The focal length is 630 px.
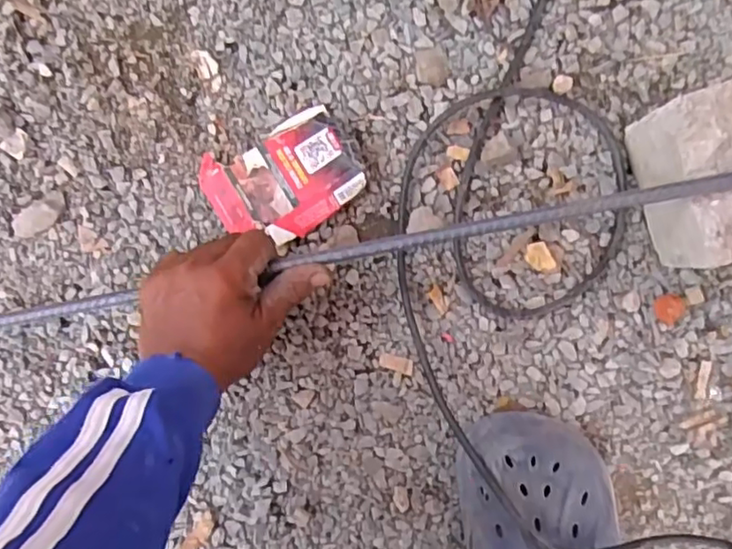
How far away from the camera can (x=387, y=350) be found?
0.481m

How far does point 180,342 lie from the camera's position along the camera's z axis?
1.274 ft

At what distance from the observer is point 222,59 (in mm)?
480

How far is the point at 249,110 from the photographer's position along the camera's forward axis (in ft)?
1.581

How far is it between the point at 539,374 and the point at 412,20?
0.280 meters

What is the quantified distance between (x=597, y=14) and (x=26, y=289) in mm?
480

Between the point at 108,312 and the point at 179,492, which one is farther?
the point at 108,312

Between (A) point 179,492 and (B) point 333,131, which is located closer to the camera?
(A) point 179,492

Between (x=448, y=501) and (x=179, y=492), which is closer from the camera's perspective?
(x=179, y=492)

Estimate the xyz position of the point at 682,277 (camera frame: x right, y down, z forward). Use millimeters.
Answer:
(236, 2, 476)

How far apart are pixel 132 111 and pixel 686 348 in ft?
1.498

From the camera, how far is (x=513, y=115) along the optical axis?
47.4 centimetres

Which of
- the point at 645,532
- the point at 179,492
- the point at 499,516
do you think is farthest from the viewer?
the point at 645,532

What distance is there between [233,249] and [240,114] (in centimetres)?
12.9

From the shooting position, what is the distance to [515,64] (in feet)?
1.543

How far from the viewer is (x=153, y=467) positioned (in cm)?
31.7

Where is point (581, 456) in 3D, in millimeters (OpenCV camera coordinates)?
(149, 126, 437)

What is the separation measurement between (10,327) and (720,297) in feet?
1.785

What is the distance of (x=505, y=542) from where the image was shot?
1.403 feet

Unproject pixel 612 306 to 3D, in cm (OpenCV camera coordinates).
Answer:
(18.5, 2.4, 47.6)

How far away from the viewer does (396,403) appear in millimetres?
482

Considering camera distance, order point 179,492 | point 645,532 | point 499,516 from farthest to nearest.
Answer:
point 645,532 > point 499,516 > point 179,492

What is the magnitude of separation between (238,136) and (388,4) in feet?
0.484
